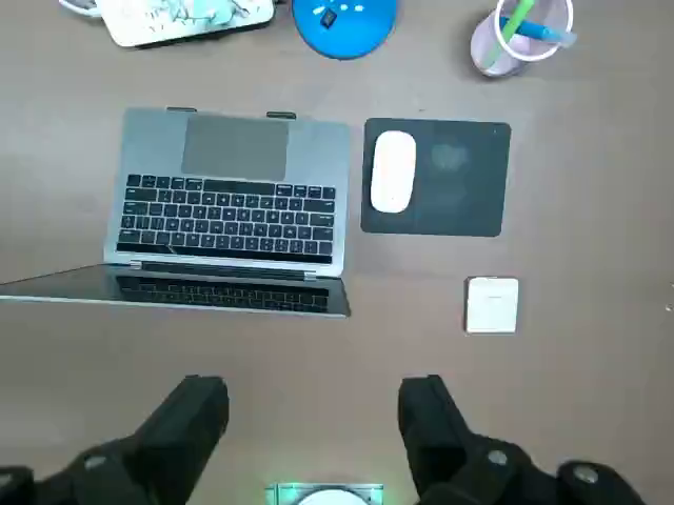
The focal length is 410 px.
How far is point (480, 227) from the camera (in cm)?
60.1
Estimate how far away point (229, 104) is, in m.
0.567
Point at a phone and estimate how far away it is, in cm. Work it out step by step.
Pixel: (493, 306)
Edge pixels: (491, 277), (491, 332)
Span in pixels = 332 − 277 = 55 px
Physical span ≈ 8.7 cm
Depth = focal length × physical span / span in pixels = 410 × 8.7 / 55 = 64.9 cm
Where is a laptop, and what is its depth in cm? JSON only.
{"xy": [233, 210], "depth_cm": 52.9}
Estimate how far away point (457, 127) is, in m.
0.573
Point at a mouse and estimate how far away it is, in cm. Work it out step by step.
Pixel: (393, 169)
Edge pixels: (389, 213), (397, 130)
Span in pixels = √((397 − 389)² + (213 − 130)²) = 83 px
Physical span ≈ 11.4 cm
Depth = focal length × physical span / span in pixels = 410 × 11.4 / 83 = 56.3 cm
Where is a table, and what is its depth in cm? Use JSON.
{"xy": [590, 421], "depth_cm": 65.9}
